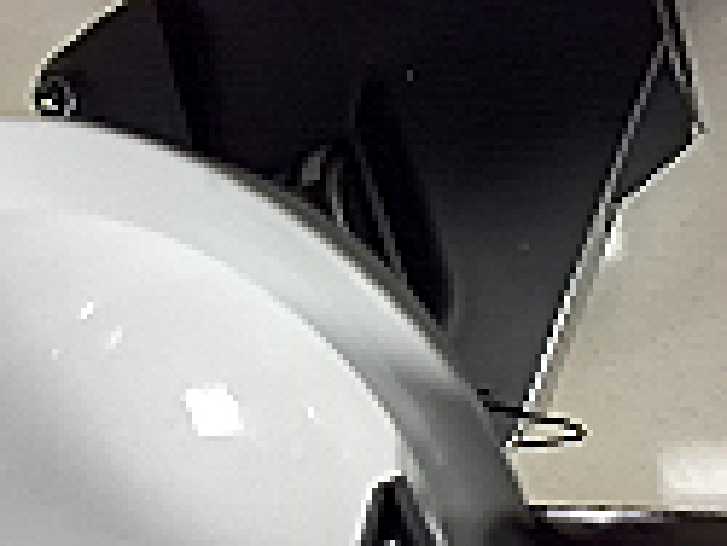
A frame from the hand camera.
Estimate how far from the lens pixel (427, 188) is. I need it in centimetres. Leave out the unit. 42.6
Between the white bowl at (84, 363) and pixel (421, 403), which is nearer the lens? pixel (421, 403)
From where this photo was taken, how far away is pixel (328, 206)? I need it in centimetres. Leave out the unit. 38.8
Please determine how far apart the white bowl at (84, 363) and pixel (328, 206) are. I need it in centimetres. Leave out the unit. 25.2
Looking at this photo, what's the depth of pixel (491, 403)? I need it in centimetres. Leave out the unit. 41.5
